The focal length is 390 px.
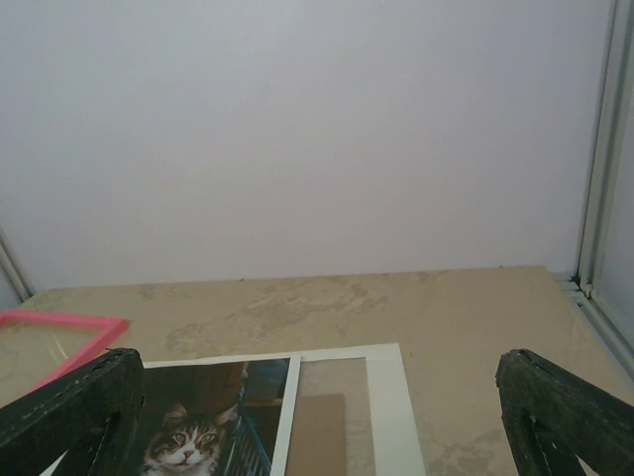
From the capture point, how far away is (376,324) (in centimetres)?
61.3

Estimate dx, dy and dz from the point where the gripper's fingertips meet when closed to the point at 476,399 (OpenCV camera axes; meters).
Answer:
(0.190, 0.161, 0.364)

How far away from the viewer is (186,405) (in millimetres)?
516

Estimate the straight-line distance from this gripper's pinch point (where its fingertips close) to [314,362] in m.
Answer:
0.485

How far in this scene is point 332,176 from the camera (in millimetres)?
685

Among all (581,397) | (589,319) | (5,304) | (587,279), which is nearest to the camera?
(581,397)

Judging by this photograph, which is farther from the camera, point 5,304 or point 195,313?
point 5,304

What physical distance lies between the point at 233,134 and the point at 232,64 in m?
0.113

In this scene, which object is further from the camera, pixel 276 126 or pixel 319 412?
pixel 276 126

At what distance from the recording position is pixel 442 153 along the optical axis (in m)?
0.638

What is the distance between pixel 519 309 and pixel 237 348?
444mm

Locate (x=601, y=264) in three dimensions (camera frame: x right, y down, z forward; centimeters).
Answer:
(46.6, 4.6, 62.8)

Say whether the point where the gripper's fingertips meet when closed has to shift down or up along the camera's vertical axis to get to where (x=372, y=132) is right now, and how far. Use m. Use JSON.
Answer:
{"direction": "up", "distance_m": 0.204}

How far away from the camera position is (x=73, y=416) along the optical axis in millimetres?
70

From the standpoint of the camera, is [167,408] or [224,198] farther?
[224,198]

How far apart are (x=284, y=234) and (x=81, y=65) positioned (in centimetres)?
46.2

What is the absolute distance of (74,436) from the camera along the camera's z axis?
0.070 metres

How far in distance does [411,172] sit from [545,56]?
0.821 ft

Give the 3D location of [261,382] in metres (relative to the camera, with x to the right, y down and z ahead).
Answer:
(-0.078, 0.202, 0.535)

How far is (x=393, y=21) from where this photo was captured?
565mm

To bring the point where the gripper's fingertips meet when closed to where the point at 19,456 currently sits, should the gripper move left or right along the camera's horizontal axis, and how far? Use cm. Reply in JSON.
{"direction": "left", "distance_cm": 4.6}

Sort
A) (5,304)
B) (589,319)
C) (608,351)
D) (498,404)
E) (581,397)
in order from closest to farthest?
(581,397) → (498,404) → (608,351) → (589,319) → (5,304)

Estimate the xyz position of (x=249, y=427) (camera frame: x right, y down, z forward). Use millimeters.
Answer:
(-83, 232, 467)

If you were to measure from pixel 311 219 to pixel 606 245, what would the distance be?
19.28 inches

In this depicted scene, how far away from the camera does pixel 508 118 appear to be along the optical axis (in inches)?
23.53

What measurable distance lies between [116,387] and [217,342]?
1.909ft

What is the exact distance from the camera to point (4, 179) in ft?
2.636
